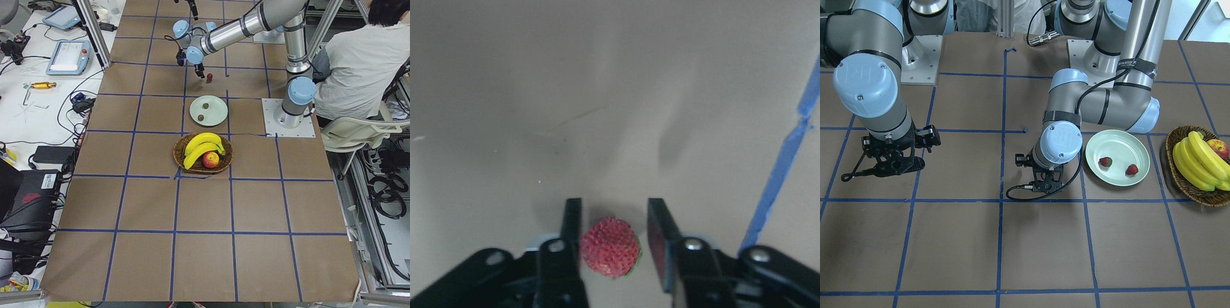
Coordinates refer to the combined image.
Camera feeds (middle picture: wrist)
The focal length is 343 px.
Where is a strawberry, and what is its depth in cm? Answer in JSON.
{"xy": [609, 246], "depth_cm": 17.3}
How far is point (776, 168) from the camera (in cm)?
18.8
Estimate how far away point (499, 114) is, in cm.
15.9
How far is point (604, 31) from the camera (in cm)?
14.0
